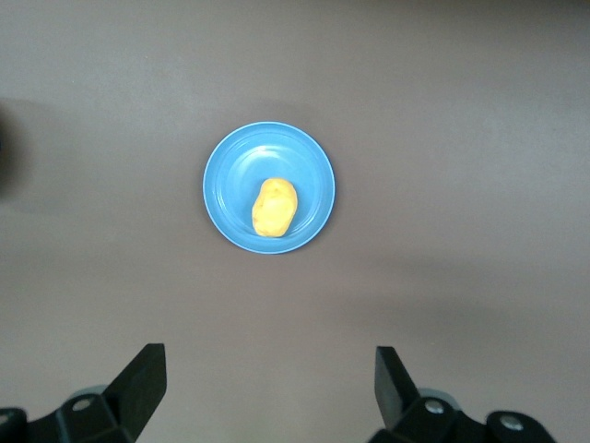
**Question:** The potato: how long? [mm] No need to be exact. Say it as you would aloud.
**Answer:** eighty-nine millimetres

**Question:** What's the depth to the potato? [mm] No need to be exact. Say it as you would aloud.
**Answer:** five hundred twelve millimetres

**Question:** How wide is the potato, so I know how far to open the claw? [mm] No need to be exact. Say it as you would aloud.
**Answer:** fifty-nine millimetres

